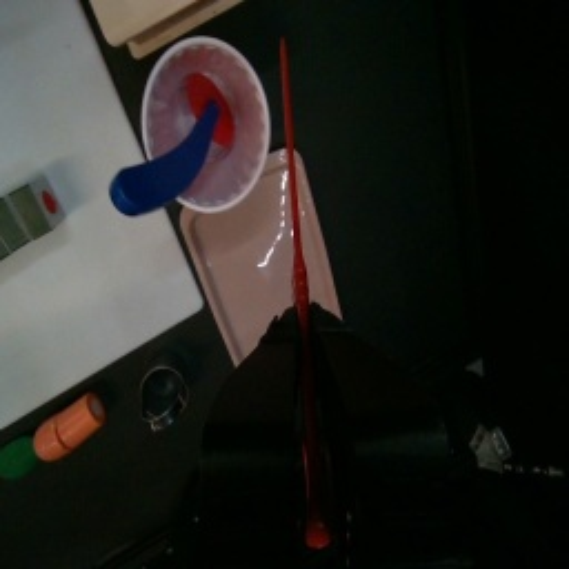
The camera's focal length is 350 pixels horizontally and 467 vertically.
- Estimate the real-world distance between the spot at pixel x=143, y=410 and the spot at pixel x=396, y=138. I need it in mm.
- Best guess: 396 millimetres.
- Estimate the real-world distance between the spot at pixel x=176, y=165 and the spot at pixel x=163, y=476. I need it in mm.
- Best guess: 358 millimetres.
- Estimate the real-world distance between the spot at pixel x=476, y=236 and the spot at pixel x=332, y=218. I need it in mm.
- Best guess: 209 millimetres.
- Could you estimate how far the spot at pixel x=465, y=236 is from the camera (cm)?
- The spot at pixel x=465, y=236 sits about 48.4 centimetres away.
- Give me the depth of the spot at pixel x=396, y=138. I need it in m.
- Its depth is about 0.422 metres.
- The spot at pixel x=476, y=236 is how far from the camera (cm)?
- 47.5 centimetres, roughly.
